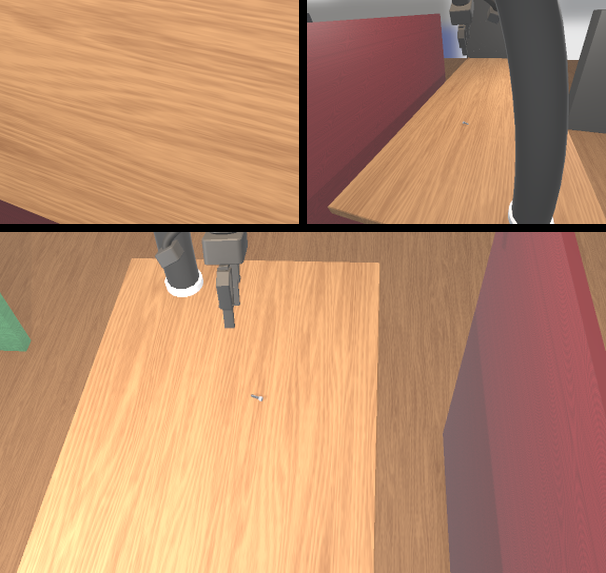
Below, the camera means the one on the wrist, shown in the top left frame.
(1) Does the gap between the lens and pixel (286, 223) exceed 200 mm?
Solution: yes
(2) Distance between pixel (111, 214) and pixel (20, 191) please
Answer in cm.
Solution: 13.3 cm
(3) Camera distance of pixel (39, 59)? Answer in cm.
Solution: 47.5 cm
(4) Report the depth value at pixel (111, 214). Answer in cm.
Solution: 49.7 cm
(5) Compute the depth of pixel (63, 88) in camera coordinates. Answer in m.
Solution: 0.473 m
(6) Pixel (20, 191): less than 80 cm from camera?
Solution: yes
